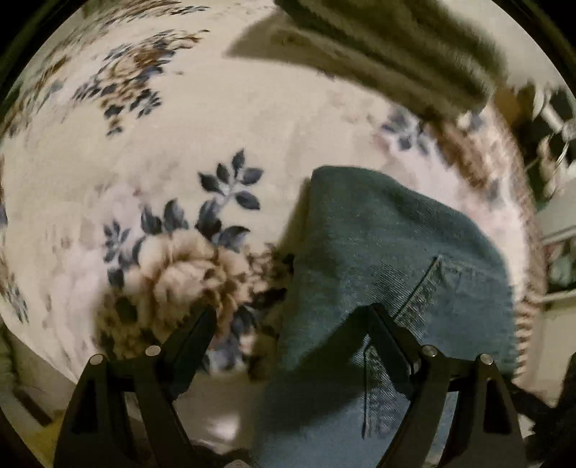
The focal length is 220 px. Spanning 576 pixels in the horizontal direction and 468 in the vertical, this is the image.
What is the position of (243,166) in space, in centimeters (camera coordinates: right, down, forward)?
(-4.3, -6.9, 18.7)

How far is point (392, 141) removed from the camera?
0.22 m

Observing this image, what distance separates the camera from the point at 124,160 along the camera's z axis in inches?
6.46

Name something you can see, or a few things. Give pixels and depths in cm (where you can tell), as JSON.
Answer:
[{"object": "folded olive-green garment", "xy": [396, 47]}, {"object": "floral blanket", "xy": [216, 119], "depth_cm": 18.7}]

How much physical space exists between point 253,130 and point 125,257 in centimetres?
16.9

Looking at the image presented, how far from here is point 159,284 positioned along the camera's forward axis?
16.2cm

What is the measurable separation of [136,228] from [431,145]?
1.168 feet

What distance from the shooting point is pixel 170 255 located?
0.17 m

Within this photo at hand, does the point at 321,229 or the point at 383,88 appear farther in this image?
the point at 383,88

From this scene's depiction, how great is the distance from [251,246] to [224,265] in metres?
0.03

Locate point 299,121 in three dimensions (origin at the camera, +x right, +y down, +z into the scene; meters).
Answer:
(0.008, -0.127, 0.204)

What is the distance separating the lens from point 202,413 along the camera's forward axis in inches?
5.84

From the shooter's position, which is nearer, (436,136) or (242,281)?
(242,281)

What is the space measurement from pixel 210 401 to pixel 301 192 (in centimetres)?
20.9

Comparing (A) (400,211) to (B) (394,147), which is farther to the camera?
(B) (394,147)

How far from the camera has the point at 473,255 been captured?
154 mm

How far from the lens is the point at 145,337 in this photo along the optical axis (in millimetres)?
149

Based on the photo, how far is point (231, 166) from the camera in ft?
0.61
